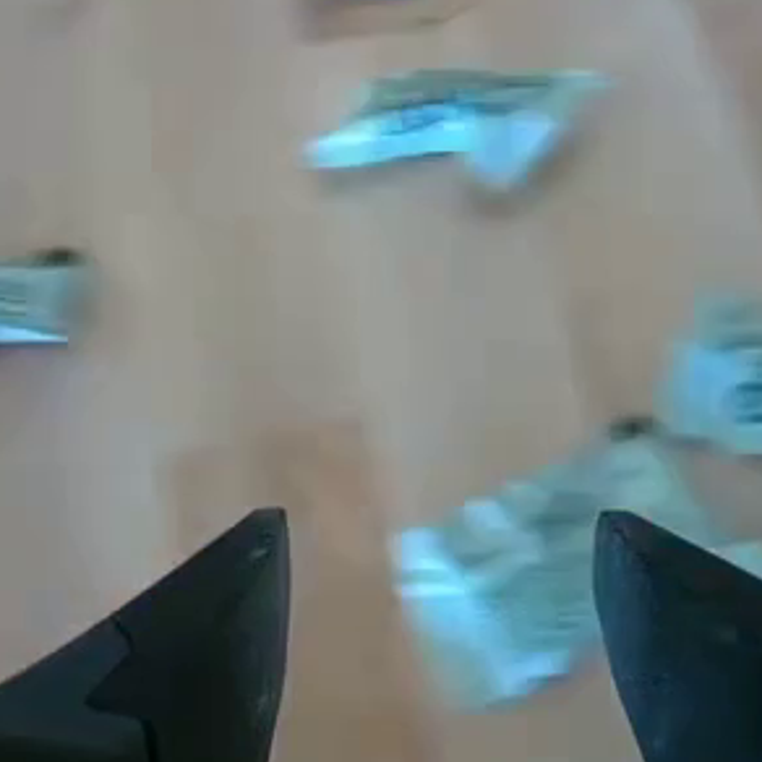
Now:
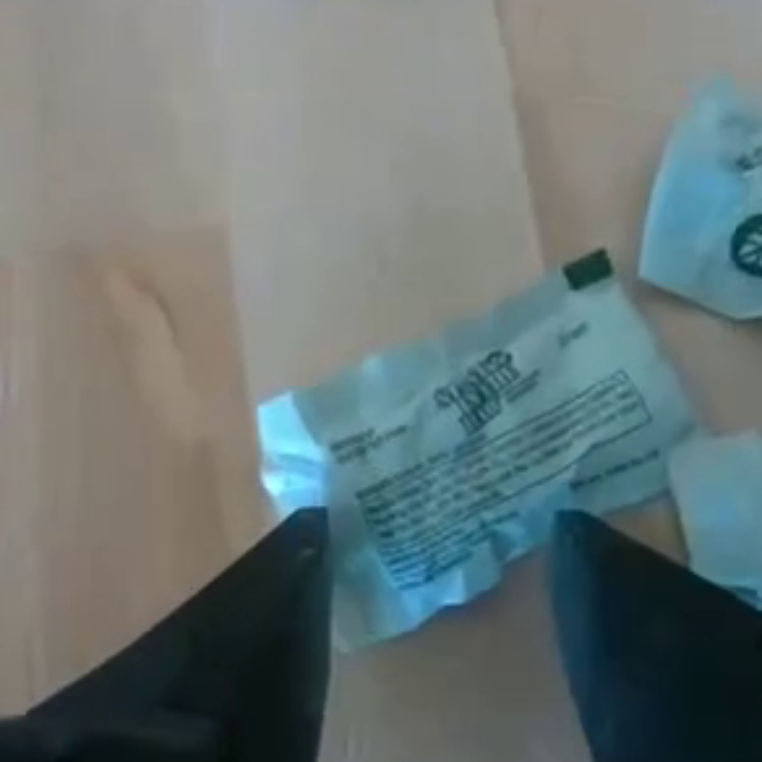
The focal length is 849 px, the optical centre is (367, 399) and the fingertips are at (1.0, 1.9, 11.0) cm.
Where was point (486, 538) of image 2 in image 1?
[568, 626]
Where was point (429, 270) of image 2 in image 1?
[515, 434]
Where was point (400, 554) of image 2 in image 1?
[505, 638]
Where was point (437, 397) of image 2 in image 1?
[527, 525]
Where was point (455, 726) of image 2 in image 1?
out of view
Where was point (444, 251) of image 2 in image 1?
[525, 421]
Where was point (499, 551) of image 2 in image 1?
[578, 636]
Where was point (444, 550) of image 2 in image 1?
[535, 634]
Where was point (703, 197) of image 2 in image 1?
[705, 373]
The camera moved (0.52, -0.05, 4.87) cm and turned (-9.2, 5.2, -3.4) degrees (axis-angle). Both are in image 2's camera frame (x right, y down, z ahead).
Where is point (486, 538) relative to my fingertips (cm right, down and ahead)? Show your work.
Match in image 1: (568, 626)
Lens distortion: small
Without the rotation = (568, 626) rotated by (9.2, -5.2, 3.4) degrees = (474, 491)
Shift in y = 491 - 538 = -47 px
Pixels from centre = 491 - 399 = 92 px
Depth = (focal length * move down - pixels from centre * move ahead) / shift = (849 * (-0.05) - 92 * 4.87) / (-47) = (-42.45 - 448.04) / (-47) = -490.49 / (-47) = 10.4 cm
Right of the camera = (x - centre x) * depth / focal length = (486 - 367) * 10.4 / 849 = 1.5 cm
Down from the camera = (y - centre y) * depth / focal length = (538 - 399) * 10.4 / 849 = 1.7 cm
Offset = (right, down, depth) - fingertips = (1.5, 1.7, 10.4) - (1.0, 1.9, 11.0) = (0.5, -0.2, -0.6) cm
Is that point where the fingertips would close? yes
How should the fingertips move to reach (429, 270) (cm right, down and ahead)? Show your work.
Match in image 1: (515, 434)
Lens distortion: small
Without the rotation = (515, 434) rotated by (9.2, -5.2, 3.4) degrees = (439, 304)
Shift in y = 304 - 270 = 34 px
Pixels from centre = 304 - 399 = -95 px
Depth = (focal length * move down - pixels from centre * move ahead) / shift = (849 * (-0.05) - (-95) * 4.87) / 34 = (-42.45 - (-462.65)) / 34 = 420.2 / 34 = 12.4 cm
Right of the camera = (x - centre x) * depth / focal length = (429 - 367) * 12.4 / 849 = 0.9 cm
Down from the camera = (y - centre y) * depth / focal length = (270 - 399) * 12.4 / 849 = -1.9 cm
Offset = (right, down, depth) - fingertips = (0.9, -1.9, 12.4) - (1.0, 1.9, 11.0) = (-0.1, -3.8, 1.4) cm
Is that point where the fingertips would close? no
